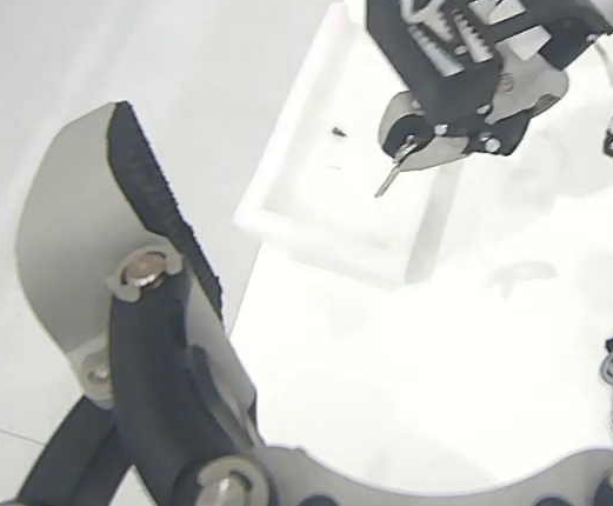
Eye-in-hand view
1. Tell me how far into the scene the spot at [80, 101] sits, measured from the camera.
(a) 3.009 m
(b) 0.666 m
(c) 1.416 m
(c) 1.416 m
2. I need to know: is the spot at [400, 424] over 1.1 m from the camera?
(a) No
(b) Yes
(a) No
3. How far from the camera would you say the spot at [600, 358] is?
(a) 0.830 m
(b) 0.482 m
(b) 0.482 m
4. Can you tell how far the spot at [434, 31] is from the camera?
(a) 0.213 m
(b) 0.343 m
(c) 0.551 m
(a) 0.213 m
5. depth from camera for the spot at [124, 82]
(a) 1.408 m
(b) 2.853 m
(a) 1.408 m
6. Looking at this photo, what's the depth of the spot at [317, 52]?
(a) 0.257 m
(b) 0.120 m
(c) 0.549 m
(c) 0.549 m
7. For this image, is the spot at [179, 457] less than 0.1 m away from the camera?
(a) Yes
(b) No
(a) Yes
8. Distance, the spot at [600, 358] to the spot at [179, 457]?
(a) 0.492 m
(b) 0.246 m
(a) 0.492 m
